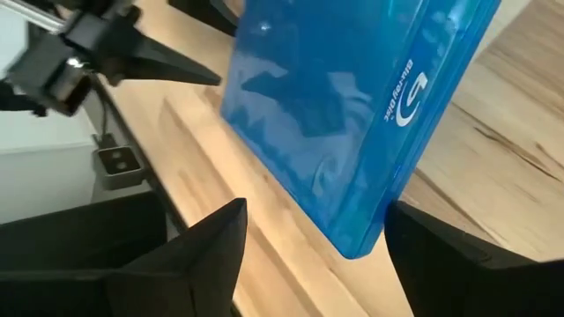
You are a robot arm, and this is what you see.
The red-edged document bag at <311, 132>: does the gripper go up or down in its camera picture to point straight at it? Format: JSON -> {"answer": null}
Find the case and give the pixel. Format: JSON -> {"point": [361, 242]}
